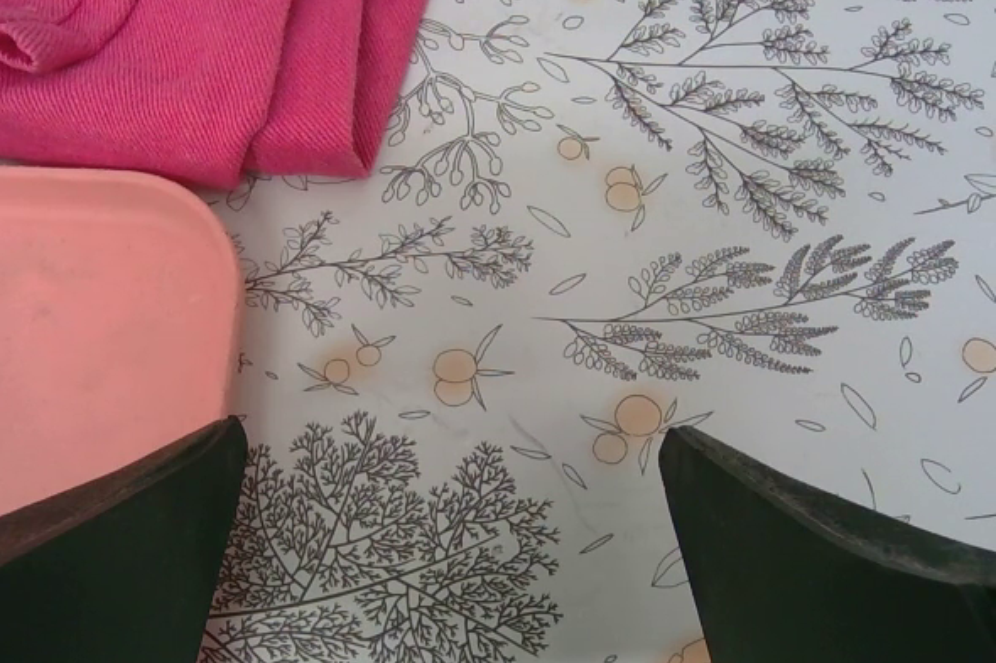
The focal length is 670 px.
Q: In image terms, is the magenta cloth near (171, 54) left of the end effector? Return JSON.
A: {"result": true}
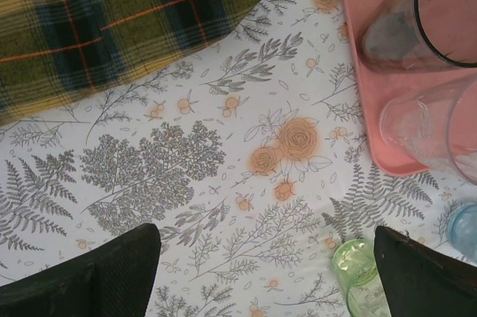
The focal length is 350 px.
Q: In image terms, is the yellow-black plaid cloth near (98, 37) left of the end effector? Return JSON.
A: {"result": true}
